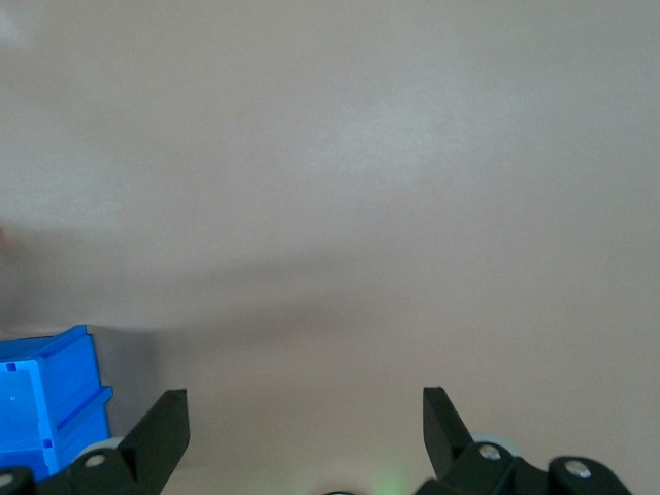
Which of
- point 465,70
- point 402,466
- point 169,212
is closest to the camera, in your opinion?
point 465,70

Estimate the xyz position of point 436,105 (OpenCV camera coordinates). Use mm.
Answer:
(162, -223, 618)

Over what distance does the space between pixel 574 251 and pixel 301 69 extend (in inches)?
20.73

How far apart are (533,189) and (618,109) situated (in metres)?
0.172

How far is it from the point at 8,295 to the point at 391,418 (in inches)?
27.60

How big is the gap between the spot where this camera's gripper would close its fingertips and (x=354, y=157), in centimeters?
51.5

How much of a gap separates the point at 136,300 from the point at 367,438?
47.2 cm

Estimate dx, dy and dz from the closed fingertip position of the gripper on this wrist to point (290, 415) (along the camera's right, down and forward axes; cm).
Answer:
(-6.4, 23.5, 54.3)

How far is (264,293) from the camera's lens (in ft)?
2.209

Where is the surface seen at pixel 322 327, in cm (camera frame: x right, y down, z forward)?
(-1.8, 13.3, 68.0)

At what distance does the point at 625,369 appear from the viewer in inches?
26.62

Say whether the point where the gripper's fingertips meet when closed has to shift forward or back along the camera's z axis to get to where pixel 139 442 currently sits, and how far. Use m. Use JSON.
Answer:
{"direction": "back", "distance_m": 0.050}

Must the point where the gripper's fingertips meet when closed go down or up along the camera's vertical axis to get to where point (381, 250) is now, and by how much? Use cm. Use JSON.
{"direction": "up", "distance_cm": 5.8}

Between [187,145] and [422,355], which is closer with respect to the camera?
[187,145]

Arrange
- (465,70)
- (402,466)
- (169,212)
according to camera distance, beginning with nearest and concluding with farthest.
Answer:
(465,70)
(169,212)
(402,466)

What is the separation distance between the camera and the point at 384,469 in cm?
71.8

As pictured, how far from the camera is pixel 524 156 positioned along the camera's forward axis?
0.626 meters

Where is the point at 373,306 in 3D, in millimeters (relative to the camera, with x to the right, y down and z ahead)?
(69, 97, 672)

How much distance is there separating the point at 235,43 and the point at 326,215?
0.981 feet

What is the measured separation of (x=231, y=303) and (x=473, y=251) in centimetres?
41.3

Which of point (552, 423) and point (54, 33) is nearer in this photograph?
point (54, 33)

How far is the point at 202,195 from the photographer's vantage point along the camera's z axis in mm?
651

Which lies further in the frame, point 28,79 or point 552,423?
point 552,423

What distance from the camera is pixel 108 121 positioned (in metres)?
0.636

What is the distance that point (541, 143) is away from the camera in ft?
2.043

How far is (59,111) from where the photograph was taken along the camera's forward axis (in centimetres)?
63.6

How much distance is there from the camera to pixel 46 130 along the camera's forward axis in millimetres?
641
